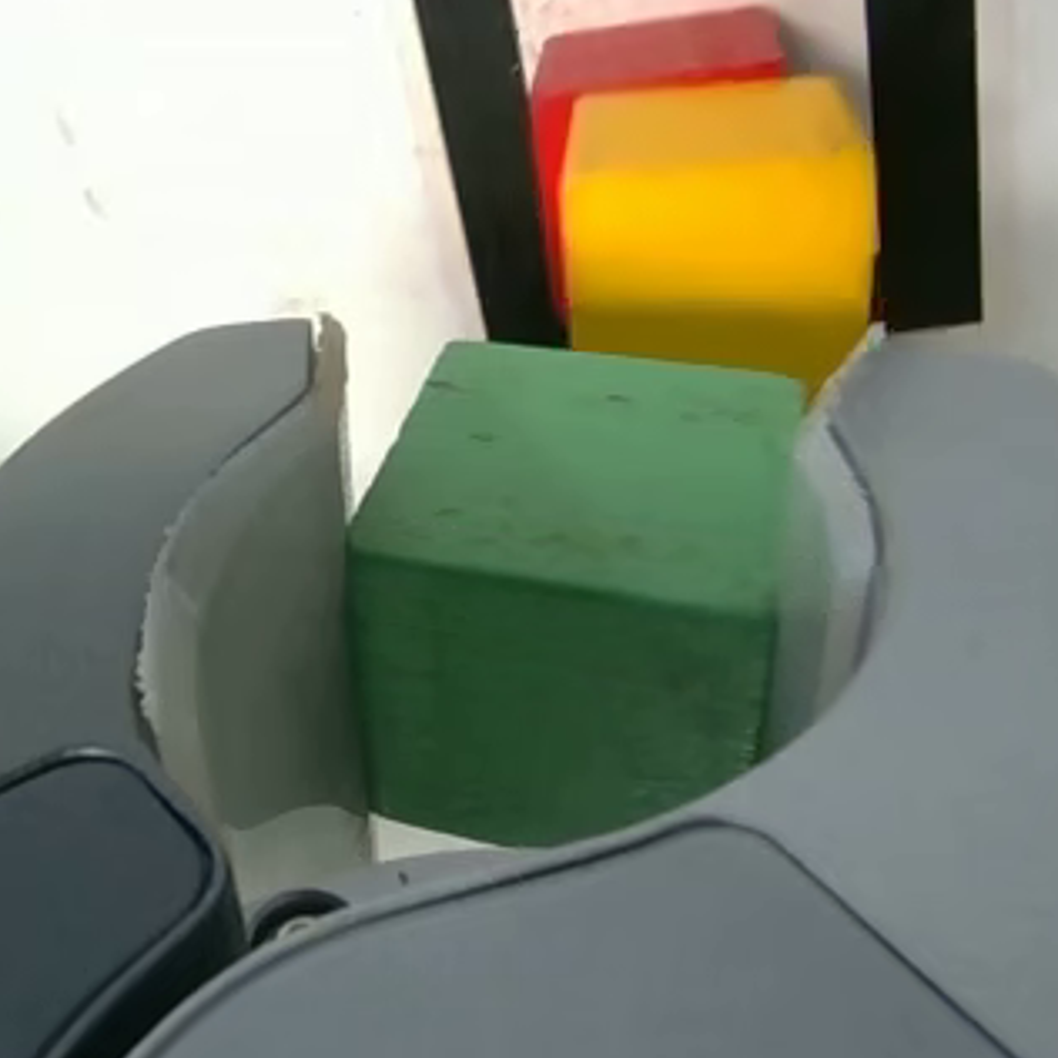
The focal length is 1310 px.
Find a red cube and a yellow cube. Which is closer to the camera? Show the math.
Red cube: at (704, 48), depth ≈ 21.6 cm
Yellow cube: at (718, 205), depth ≈ 17.8 cm
Depths: 17.8 < 21.6
Closer: yellow cube
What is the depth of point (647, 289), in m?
0.18
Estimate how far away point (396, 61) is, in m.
0.25
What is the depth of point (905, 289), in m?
0.25
